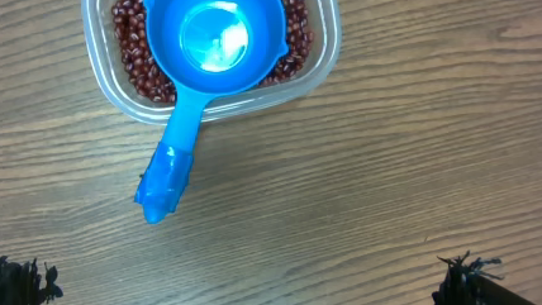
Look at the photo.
Input: Now find how far pixel x=62, y=68 is from the tub near x=322, y=4. Roughly is fine.
Output: 20cm.
Input: Please report the distance between the lens and the tub near x=322, y=4. Roughly is fine.
Output: 27cm.
Input: Depth to pixel x=332, y=233, please. Roughly is fine.
Output: 36cm.
Input: How far is pixel x=323, y=171 from where the picture was taken? Roughly is fine.
Output: 35cm.
Input: How far away does pixel x=57, y=253 sit from the point where this was shot? Roughly is fine.
Output: 32cm.
Input: Which one is less deep in the scene, pixel x=479, y=211 or pixel x=101, y=233?
Output: Pixel x=101, y=233.
Input: Can you tell how far pixel x=62, y=68 is from the camera? Roughly is fine.
Output: 31cm.
